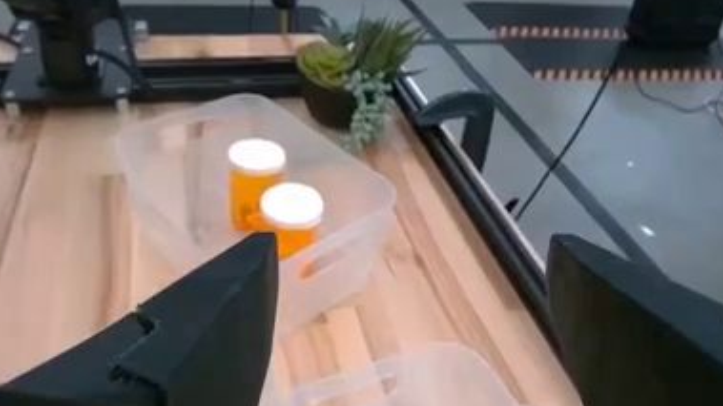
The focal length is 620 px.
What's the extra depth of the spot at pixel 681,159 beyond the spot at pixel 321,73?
roughly 1.74 meters

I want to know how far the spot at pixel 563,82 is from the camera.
roughly 2.78 meters

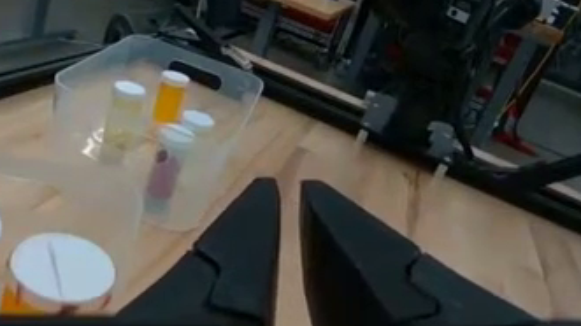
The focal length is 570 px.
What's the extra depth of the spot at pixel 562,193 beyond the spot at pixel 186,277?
roughly 0.69 meters

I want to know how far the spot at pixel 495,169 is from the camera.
roughly 0.74 meters

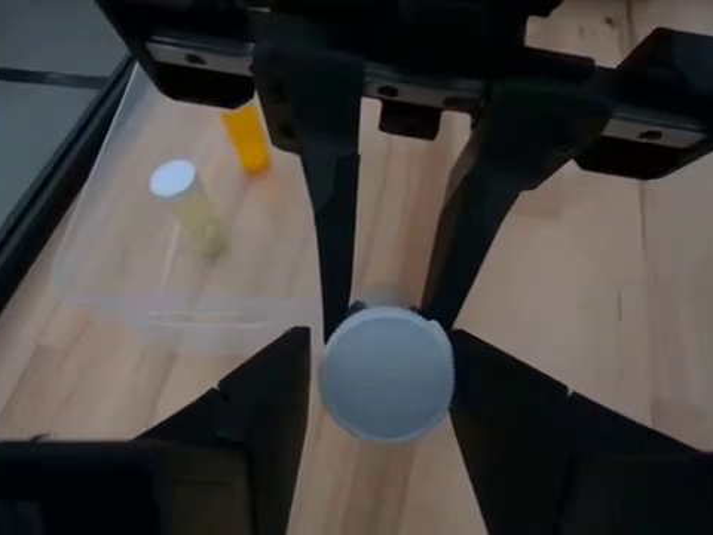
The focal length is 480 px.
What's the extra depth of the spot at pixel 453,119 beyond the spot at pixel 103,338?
roughly 0.10 meters

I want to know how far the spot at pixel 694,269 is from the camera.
roughly 0.28 meters

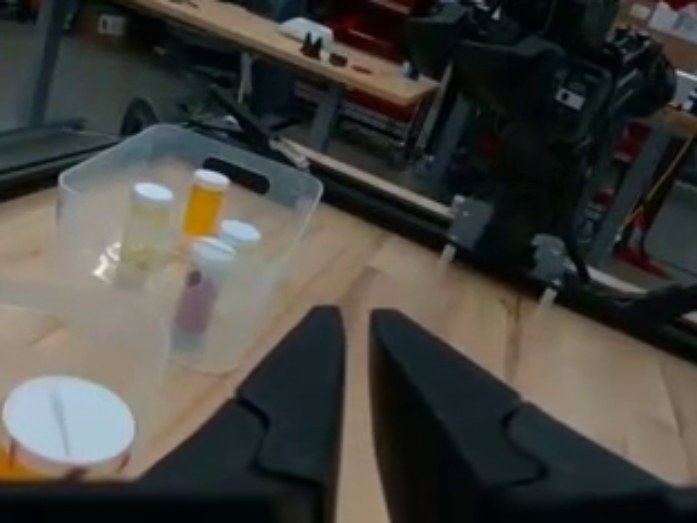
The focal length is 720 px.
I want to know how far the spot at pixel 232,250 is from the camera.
roughly 0.43 meters

